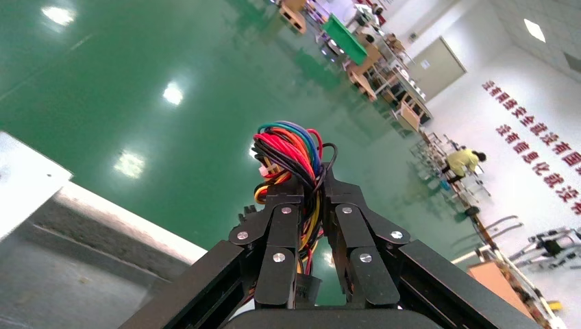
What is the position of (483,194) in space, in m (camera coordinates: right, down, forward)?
(3.141, 0.434, 4.881)

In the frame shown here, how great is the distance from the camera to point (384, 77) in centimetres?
532.6

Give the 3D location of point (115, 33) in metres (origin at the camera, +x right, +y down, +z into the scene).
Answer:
(-1.056, -0.803, 1.765)

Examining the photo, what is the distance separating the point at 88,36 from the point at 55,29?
145 mm

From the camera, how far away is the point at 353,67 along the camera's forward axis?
491.0cm

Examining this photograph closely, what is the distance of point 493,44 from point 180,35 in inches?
237.46

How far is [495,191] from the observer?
4826 millimetres

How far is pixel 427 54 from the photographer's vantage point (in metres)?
5.807

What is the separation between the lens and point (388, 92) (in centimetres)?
538.7

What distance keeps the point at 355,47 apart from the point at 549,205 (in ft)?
12.351

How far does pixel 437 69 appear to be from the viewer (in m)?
5.868

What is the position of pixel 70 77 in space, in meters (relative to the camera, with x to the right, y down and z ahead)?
(-1.046, -0.426, 1.396)

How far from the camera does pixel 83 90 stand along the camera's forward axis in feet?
4.613

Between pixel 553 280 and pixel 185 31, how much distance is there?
5.344m

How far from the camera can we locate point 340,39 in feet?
15.395

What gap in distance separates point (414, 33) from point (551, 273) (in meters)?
4.562

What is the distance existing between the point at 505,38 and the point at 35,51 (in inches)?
278.49

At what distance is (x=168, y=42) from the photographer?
81.66 inches
